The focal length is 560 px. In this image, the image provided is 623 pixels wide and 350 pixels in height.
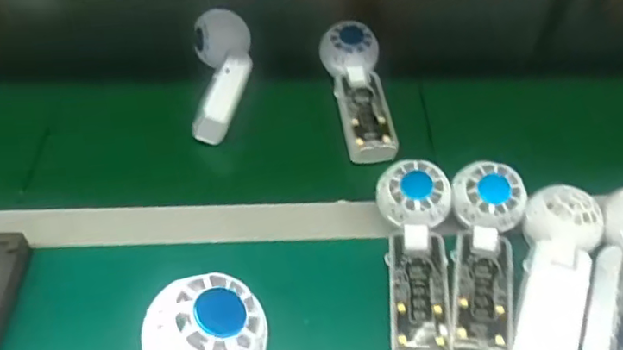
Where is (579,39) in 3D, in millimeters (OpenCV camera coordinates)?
(740, -375, 1555)

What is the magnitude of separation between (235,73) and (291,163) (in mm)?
161

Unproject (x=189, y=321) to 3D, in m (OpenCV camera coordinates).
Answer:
(-0.060, 0.071, 0.274)

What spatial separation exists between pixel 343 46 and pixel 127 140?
0.279 meters

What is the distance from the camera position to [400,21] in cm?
163.3

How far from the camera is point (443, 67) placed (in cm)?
165.9

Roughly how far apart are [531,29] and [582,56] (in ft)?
0.805

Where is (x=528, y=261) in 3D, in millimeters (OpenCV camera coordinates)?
(176, 70, 455)

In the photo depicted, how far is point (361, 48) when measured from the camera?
23.95 inches

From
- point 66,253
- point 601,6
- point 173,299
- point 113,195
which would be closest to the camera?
point 173,299

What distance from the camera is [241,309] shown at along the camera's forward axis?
28.9 centimetres

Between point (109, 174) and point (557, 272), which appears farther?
point (109, 174)

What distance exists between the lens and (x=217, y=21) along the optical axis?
619 millimetres

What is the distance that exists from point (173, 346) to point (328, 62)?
414 millimetres

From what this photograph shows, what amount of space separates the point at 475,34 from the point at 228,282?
55.60 inches

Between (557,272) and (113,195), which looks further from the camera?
(113,195)

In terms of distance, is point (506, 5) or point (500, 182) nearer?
point (500, 182)

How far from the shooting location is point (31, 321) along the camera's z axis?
1.435 feet

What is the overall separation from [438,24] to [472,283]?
1.257 meters

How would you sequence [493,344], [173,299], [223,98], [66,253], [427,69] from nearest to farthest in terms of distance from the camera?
[173,299], [493,344], [66,253], [223,98], [427,69]

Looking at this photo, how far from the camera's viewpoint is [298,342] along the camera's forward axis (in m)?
0.444

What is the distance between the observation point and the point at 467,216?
486 mm

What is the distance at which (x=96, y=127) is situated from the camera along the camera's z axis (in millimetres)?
650
